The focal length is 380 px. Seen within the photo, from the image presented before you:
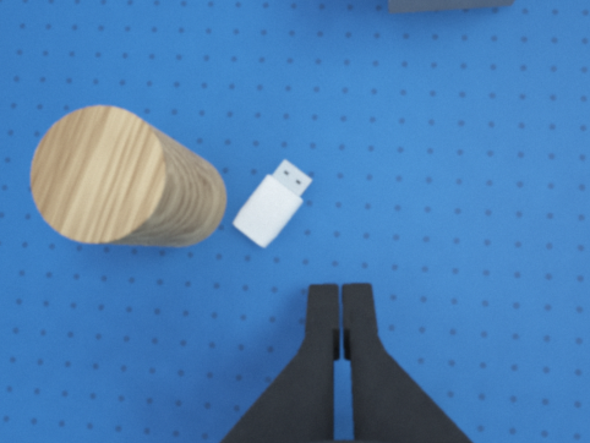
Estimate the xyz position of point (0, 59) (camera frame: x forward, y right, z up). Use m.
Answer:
(0.186, -0.130, 0.072)

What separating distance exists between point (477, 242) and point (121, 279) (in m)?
0.149

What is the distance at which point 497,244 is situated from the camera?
5.76 inches

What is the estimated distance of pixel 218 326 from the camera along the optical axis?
0.528ft

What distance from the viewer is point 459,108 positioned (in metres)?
0.153

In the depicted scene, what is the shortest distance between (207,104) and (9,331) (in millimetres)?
128

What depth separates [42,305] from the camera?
0.173m

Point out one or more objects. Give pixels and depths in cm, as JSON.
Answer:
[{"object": "cylinder", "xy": [124, 182], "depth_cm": 11.4}, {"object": "plug", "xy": [273, 203], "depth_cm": 15.3}]

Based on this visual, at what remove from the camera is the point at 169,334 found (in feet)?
0.537

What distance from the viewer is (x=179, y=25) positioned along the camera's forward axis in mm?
175

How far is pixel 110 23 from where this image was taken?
180 millimetres

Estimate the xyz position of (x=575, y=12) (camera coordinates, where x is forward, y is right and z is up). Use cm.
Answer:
(14.9, 11.7, 8.7)

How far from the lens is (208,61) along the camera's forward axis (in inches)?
6.75
